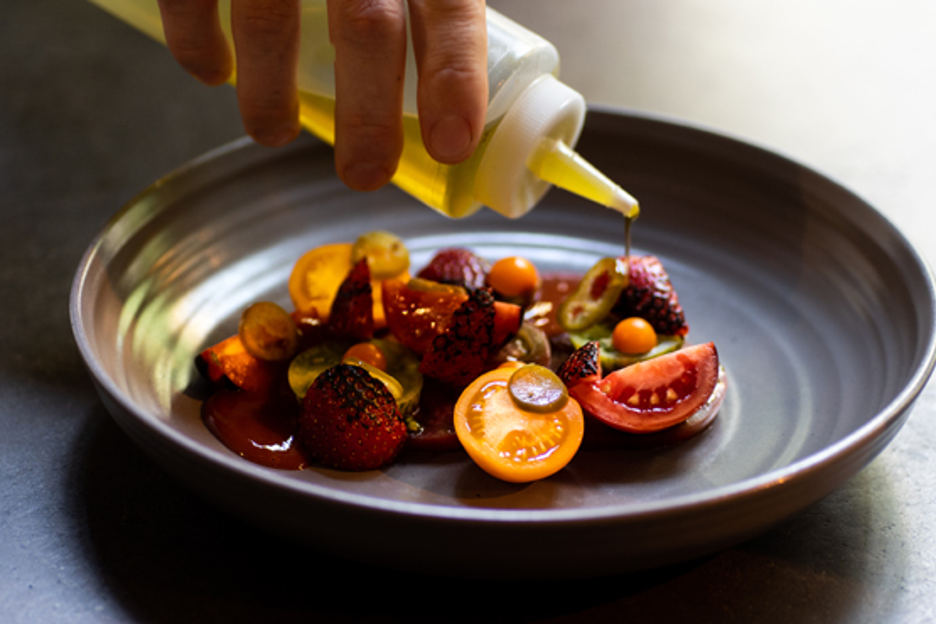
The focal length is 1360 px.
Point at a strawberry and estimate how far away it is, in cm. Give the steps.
Location: (351, 420)
Edge pixels: (311, 385), (393, 459)
Size in pixels = √((393 - 311)² + (459 - 385)²) = 110 px
True size ≈ 2.9 cm
Depth = focal length × true size / size in pixels = 1360 × 2.9 / 110 = 35.9 cm
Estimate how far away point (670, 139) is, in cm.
47.3
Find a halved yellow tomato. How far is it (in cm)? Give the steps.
Location: (515, 430)
Edge pixels: (456, 407), (574, 456)
Size in pixels = √((574 - 456)² + (456 - 407)²) = 128 px
True size ≈ 3.4 cm
Depth = focal length × true size / size in pixels = 1360 × 3.4 / 128 = 36.1 cm
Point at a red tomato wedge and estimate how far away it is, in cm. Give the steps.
Location: (653, 390)
Edge pixels: (584, 410), (717, 370)
Size in pixels = √((717 - 584)² + (410 - 370)²) = 139 px
True size ≈ 3.9 cm
Depth = focal length × true size / size in pixels = 1360 × 3.9 / 139 = 38.2 cm
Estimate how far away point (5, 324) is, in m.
0.430
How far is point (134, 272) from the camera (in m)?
0.412
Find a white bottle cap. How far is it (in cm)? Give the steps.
Location: (523, 142)
Edge pixels: (491, 208), (562, 83)
Size in pixels = √((562 - 491)² + (208 - 83)²) = 144 px
True size ≈ 3.9 cm
Depth = focal length × true size / size in pixels = 1360 × 3.9 / 144 = 36.8 cm
